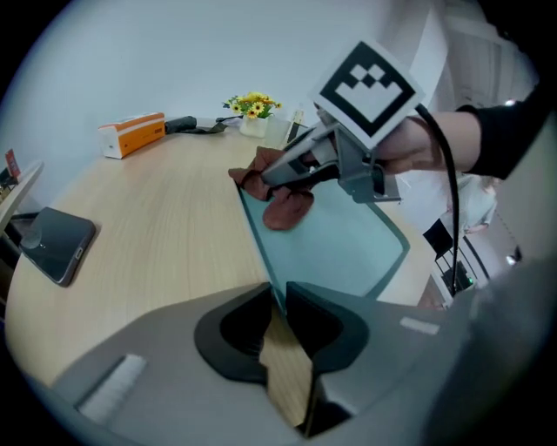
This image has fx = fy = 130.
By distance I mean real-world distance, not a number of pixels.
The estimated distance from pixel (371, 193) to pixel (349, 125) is 3.2 inches.
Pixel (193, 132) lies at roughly 13.0 inches from the camera.
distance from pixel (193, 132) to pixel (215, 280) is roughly 18.2 inches
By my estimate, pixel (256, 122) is 16.3 inches from the camera.
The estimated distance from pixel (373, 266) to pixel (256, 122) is 21.5 inches.
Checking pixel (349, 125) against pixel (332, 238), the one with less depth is pixel (349, 125).
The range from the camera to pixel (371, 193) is 5.0 inches.
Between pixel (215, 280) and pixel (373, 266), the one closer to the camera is pixel (215, 280).
